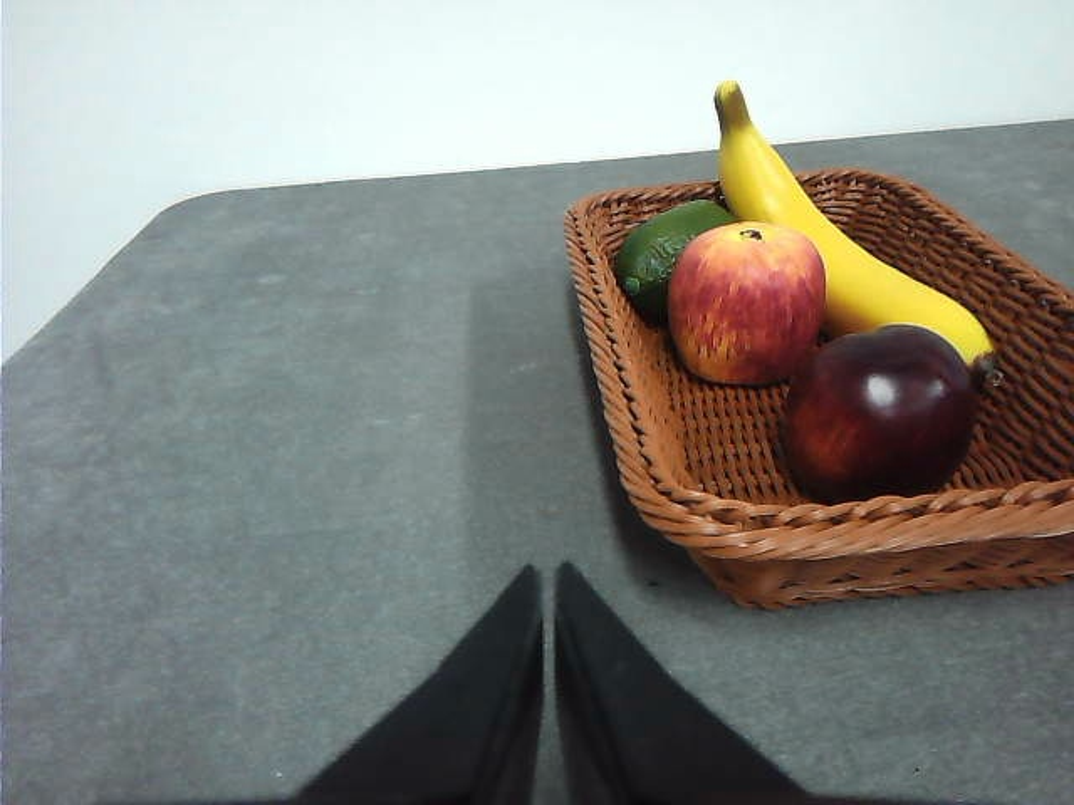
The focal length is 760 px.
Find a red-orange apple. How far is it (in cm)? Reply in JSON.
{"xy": [747, 277], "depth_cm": 31.9}
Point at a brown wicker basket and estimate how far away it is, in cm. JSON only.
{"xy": [698, 460], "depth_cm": 31.5}
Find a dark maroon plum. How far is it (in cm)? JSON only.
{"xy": [881, 406], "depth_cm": 25.6}
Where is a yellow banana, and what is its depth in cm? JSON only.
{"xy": [870, 294], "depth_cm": 34.7}
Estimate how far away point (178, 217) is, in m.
0.64
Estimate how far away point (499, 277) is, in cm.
50.2
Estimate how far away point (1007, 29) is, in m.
0.68
